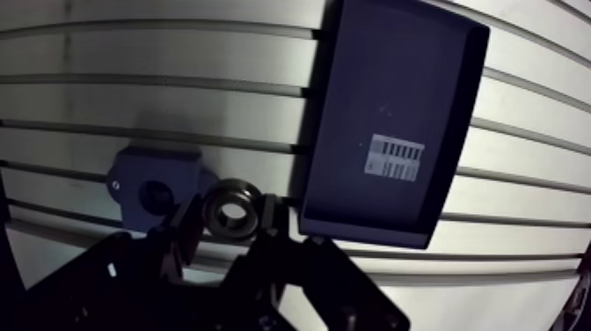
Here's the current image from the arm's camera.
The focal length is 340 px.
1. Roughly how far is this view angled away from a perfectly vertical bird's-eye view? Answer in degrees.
~19 deg
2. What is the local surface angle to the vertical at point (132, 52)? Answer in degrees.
~90 deg
